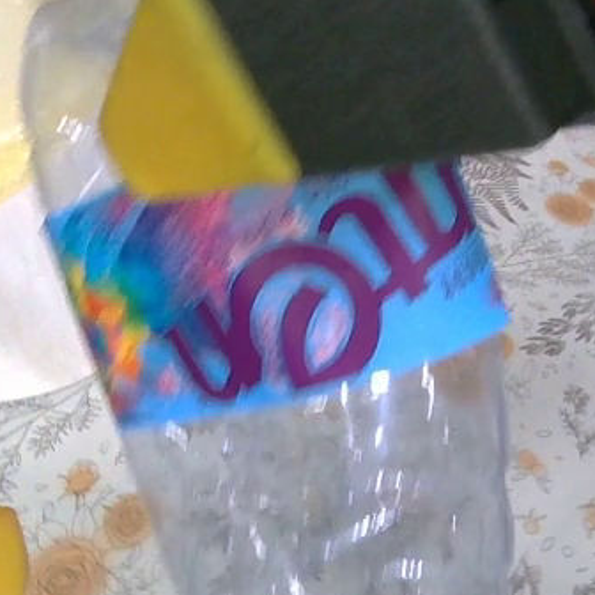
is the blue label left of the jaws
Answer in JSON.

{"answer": true}

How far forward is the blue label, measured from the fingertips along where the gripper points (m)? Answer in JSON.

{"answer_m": 0.035}

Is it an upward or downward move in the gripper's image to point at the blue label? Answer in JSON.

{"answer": "up"}

